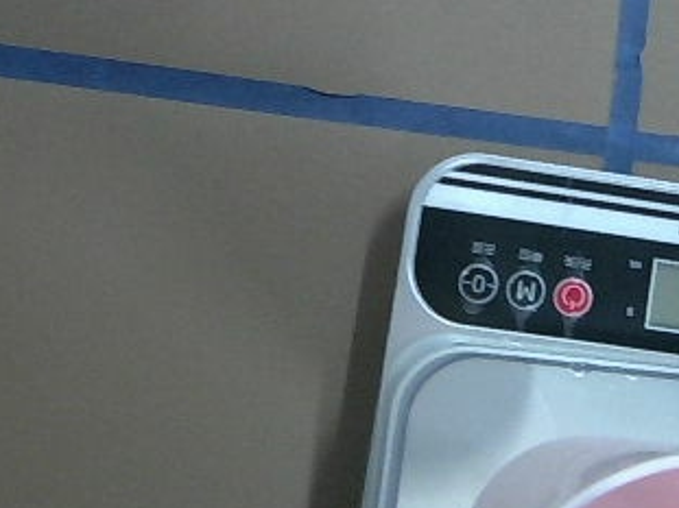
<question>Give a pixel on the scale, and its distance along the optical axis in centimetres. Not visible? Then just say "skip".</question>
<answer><634, 267>, 30.7 centimetres</answer>
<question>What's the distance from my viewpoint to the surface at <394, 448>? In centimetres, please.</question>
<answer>about 29.0 centimetres</answer>
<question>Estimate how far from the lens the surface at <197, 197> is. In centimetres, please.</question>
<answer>about 31.7 centimetres</answer>
